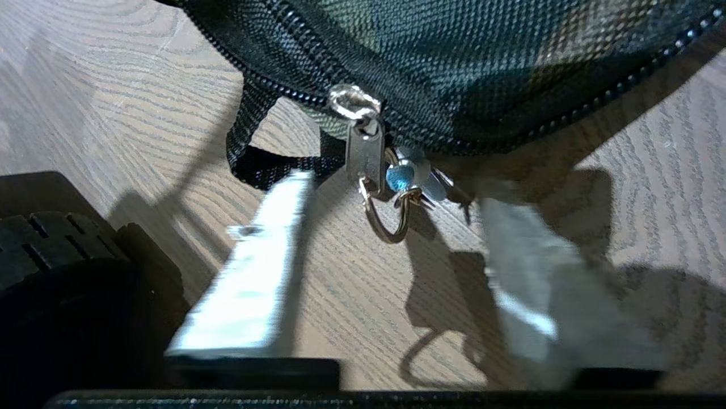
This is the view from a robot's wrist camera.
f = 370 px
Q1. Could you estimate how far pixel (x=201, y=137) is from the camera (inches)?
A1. around 11.4 inches

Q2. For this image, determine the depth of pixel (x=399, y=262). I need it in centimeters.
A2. around 24.5 centimeters

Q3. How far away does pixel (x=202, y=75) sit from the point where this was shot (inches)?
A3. around 11.1 inches

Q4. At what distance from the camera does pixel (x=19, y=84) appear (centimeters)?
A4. around 36.0 centimeters

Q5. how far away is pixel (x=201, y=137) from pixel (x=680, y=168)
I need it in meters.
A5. around 0.312 meters

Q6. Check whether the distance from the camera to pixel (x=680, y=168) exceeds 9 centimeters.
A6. yes

